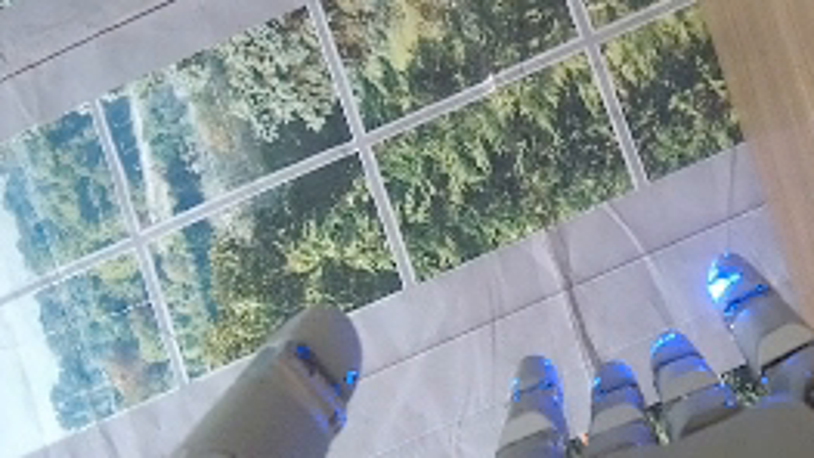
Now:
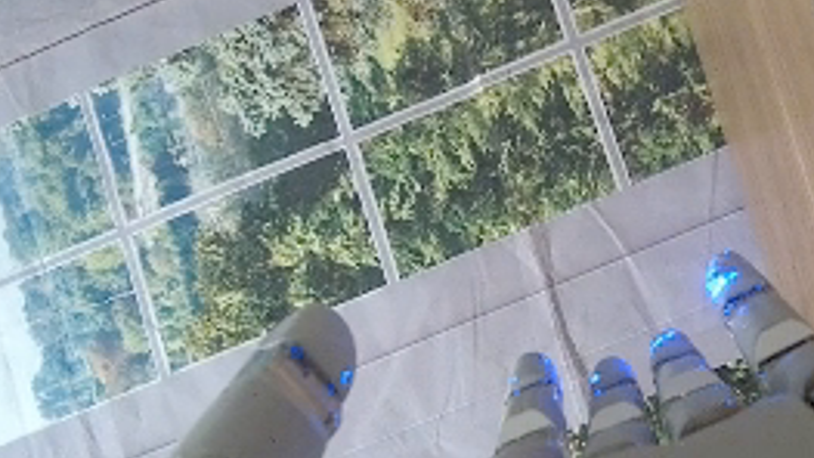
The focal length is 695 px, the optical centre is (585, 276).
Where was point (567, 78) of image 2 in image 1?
[582, 76]
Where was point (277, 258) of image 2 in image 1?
[292, 264]
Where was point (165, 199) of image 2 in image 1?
[179, 206]
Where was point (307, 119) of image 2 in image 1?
[320, 122]
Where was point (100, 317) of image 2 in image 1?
[117, 326]
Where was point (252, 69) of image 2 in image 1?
[262, 73]
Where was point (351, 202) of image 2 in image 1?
[366, 206]
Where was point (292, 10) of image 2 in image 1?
[302, 12]
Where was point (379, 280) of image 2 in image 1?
[396, 284]
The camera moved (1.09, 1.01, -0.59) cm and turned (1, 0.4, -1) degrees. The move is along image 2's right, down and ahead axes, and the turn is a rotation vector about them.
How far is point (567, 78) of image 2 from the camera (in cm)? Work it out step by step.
Match in image 1: (582, 76)
Lens distortion: small, but non-square pixels can throw off triangulation
Depth by eye ≈ 55.4 cm
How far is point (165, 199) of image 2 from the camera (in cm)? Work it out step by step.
Match in image 1: (179, 206)
Lens distortion: small
With the camera's turn undone = (179, 206) rotated by (-1, -0.4, 1) degrees = (174, 211)
Shift in y = 211 - 199 = 12 px
Pixels from centre = 211 - 276 = -65 px
Depth = (focal length * move down - pixels from centre * move ahead) / shift = (695 * 1.01 - (-65) * (-0.59)) / 12 = (701.95 - 38.35) / 12 = 663.6 / 12 = 55.3 cm
